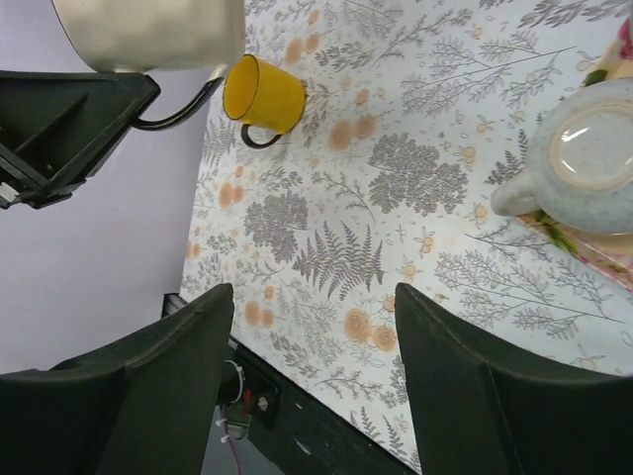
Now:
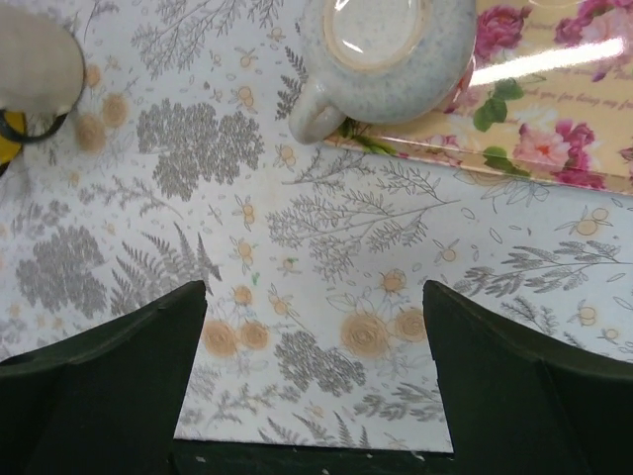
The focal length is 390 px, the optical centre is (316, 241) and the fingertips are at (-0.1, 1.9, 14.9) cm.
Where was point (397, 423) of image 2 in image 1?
out of view
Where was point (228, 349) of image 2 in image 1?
[360, 337]
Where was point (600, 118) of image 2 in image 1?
out of view
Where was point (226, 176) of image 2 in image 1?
[423, 208]
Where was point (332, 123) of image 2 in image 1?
[529, 207]
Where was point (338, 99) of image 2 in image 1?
[540, 196]
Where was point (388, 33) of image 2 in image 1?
[606, 164]
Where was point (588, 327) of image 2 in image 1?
out of view
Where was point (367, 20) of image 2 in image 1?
[592, 147]
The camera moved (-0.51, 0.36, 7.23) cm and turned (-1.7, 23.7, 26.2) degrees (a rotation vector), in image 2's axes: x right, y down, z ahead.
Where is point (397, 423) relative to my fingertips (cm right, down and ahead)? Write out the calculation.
Match in image 1: out of view, so can't triangulate
Depth by eye ≈ 33.2 cm
Right of the camera = (x - centre x) × depth / focal length = (397 - 316) × 33.2 / 390 = 6.9 cm
Down from the camera = (y - centre y) × depth / focal length = (423 - 241) × 33.2 / 390 = 15.5 cm
Offset = (right, down, depth) - fingertips = (6.9, 15.5, 33.2) - (-0.1, 1.9, 14.9) = (7.0, 13.6, 18.3) cm
Between the fingers? no
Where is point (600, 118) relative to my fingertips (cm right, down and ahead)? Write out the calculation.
Match in image 1: out of view, so can't triangulate
Depth by eye ≈ 23.5 cm
Right of the camera ≈ 17.4 cm
Down from the camera ≈ -7.6 cm
Offset = (right, down, depth) - fingertips = (17.4, -7.6, 23.5) - (-0.1, 1.9, 14.9) = (17.5, -9.5, 8.6) cm
Between the fingers? no
